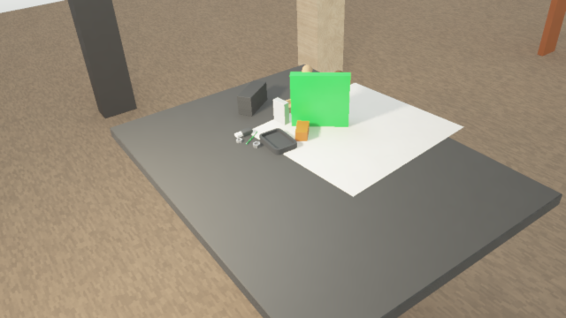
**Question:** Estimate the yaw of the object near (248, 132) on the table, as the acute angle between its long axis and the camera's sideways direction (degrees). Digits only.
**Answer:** 34

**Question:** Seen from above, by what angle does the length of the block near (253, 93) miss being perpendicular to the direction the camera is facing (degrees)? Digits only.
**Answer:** 68

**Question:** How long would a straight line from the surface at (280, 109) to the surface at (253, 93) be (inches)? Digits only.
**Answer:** 4

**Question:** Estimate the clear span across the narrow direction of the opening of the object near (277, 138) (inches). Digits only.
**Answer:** 2

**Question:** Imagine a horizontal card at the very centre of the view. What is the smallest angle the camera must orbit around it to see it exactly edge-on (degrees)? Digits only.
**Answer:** 34

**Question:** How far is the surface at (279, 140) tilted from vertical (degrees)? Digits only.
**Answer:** 89

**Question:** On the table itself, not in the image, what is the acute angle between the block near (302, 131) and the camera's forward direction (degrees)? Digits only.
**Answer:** 9

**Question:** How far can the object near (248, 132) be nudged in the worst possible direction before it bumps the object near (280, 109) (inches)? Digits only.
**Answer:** 3

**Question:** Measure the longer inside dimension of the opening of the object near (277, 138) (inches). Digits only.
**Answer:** 3

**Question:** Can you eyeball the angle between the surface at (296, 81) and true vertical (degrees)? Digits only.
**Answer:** 0

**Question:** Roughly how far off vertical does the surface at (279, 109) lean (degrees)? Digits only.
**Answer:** 0

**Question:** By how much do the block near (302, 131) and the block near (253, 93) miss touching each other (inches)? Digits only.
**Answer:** 5

